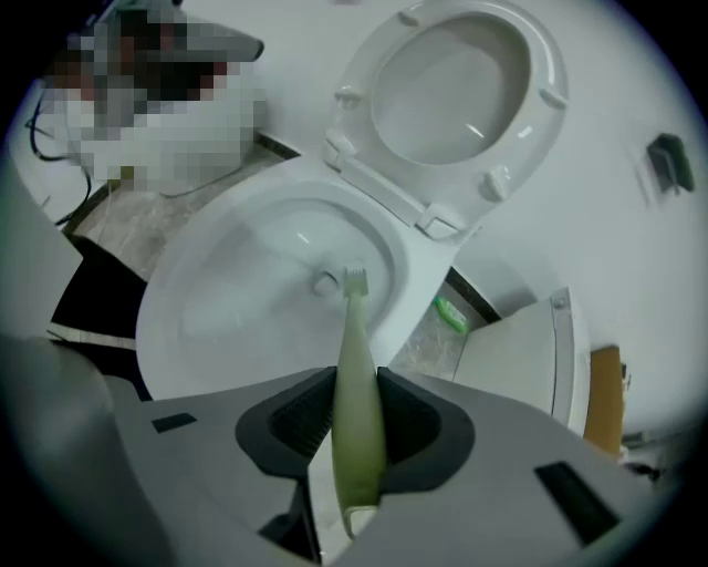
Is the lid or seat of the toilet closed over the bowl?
No, it is raised, leaving the bowl open.
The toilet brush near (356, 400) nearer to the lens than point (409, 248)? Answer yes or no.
yes
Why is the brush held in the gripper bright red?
The brush held in the gripper is actually pale green, not red.
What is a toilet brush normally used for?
Scrubbing the toilet bowl clean
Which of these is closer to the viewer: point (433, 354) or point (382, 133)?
point (382, 133)
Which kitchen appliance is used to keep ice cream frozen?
A freezer
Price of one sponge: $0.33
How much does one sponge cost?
One sponge costs $0.33.
